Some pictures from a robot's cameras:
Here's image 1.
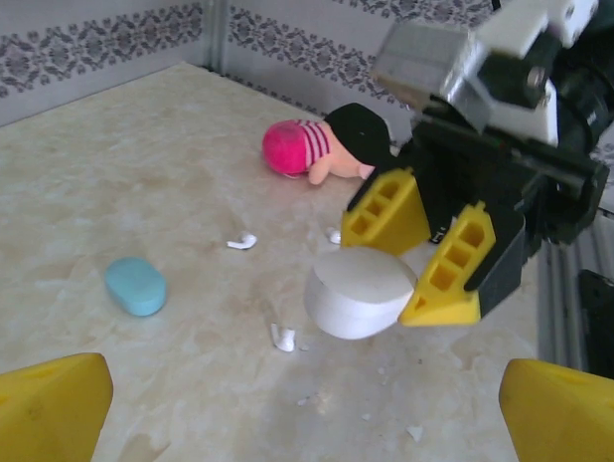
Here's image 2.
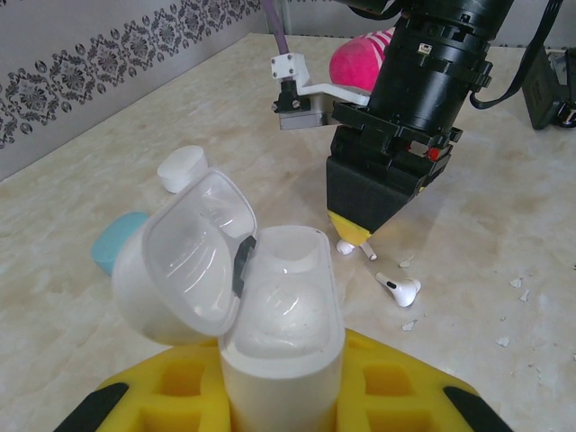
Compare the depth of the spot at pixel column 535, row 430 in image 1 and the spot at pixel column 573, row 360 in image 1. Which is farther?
That would be the spot at pixel column 573, row 360 in image 1.
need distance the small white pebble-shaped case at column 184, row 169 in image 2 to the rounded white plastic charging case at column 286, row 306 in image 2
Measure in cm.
Close to 31.6 centimeters.
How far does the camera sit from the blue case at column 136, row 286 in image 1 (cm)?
Around 34.0 centimeters.
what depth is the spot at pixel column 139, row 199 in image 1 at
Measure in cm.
45.8 centimeters from the camera.
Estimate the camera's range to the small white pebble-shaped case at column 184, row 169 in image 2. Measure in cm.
Roughly 36.0 centimeters from the viewpoint.
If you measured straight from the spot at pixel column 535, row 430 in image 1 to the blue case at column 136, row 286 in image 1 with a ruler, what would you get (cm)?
It's about 32.7 centimeters.
